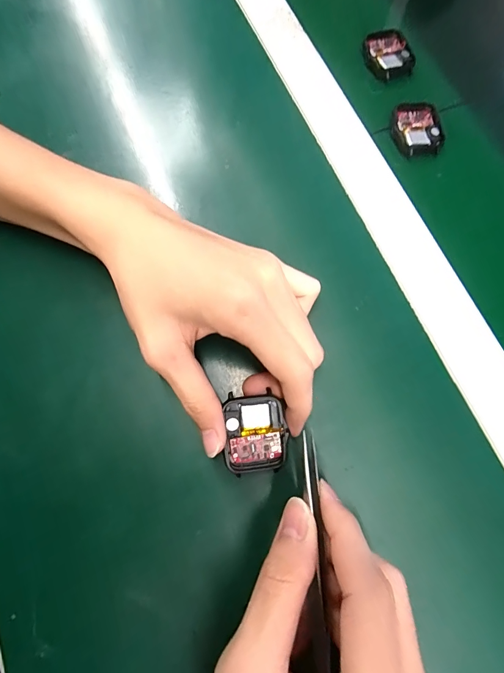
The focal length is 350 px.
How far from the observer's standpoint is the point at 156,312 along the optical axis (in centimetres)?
18.4

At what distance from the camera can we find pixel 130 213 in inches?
7.87

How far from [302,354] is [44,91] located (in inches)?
12.31

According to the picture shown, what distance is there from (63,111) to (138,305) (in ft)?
0.697

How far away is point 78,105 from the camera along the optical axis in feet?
0.923

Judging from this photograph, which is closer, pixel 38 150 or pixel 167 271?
pixel 167 271

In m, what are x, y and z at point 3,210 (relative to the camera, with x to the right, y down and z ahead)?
(-0.153, -0.078, 0.217)

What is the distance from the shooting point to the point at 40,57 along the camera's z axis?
0.962 feet

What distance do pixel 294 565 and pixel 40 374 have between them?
186mm

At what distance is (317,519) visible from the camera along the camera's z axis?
16.6cm

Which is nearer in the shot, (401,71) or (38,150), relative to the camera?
(38,150)

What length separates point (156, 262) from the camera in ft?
0.627

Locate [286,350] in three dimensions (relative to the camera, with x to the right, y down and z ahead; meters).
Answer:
(0.017, 0.007, 0.174)

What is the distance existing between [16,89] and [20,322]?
8.28 inches

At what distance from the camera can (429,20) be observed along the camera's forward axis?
104.7 centimetres

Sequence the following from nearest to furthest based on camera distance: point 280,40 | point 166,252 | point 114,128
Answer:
point 166,252 → point 114,128 → point 280,40

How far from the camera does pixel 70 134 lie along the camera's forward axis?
0.274 metres

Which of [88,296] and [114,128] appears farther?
[114,128]

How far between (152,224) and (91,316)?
0.256 ft

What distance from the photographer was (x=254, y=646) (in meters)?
0.140

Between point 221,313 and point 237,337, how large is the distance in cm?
1.5

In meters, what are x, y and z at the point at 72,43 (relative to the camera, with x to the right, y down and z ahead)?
(-0.152, -0.248, 0.291)

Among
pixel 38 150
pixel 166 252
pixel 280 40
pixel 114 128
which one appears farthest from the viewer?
pixel 280 40
